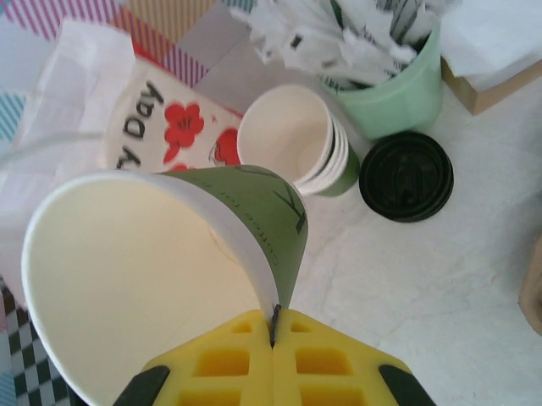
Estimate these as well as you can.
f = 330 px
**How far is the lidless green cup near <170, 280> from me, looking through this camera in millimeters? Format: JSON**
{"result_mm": 156}

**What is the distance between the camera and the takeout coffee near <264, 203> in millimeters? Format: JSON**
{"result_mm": 120}

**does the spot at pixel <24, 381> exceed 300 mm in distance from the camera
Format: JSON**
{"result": true}

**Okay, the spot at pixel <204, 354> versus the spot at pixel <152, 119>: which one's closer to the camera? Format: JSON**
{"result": "spot at pixel <204, 354>"}

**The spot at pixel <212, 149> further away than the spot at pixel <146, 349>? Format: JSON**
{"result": true}

